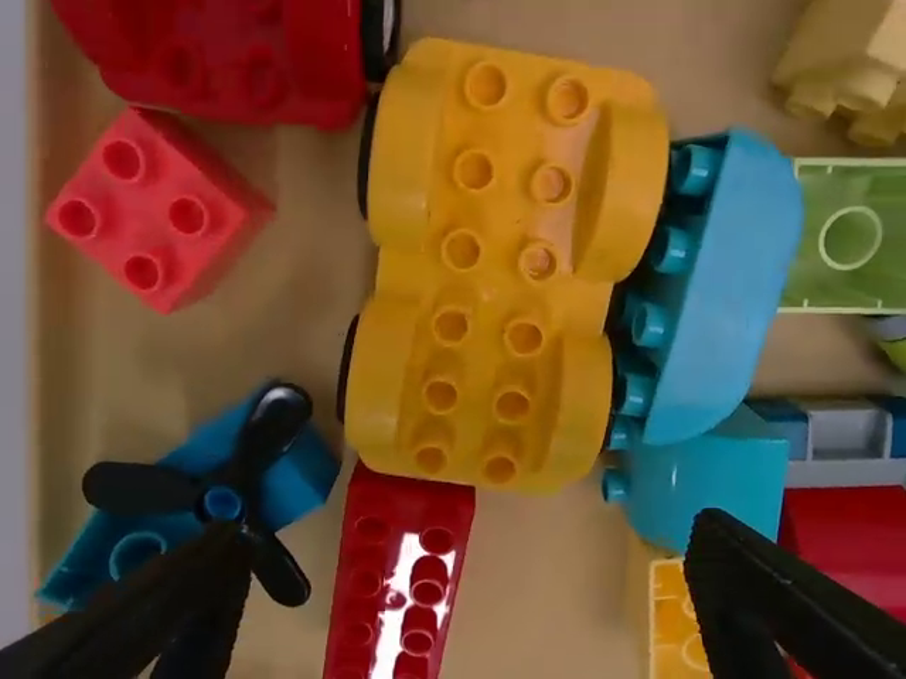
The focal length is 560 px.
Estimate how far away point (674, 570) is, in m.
0.14
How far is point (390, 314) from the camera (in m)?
0.12
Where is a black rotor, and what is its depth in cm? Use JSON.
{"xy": [258, 453], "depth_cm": 13.5}
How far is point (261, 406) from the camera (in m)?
0.13
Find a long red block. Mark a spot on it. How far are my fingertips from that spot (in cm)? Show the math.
Where the fingertips would meet: pixel (468, 545), depth ≈ 9.5 cm
Long red block: pixel (398, 580), depth ≈ 14.5 cm
Forward = object depth - fingertip depth = 14.5 - 9.5 = 5.0 cm
Right of the fingertips ≈ -1.8 cm
Down from the fingertips ≈ 2.8 cm
Distance = √(forward² + right² + down²) = √(5.0² + (-1.8)² + 2.8²) = 6.0 cm
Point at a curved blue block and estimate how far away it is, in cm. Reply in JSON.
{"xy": [729, 290], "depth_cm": 11.1}
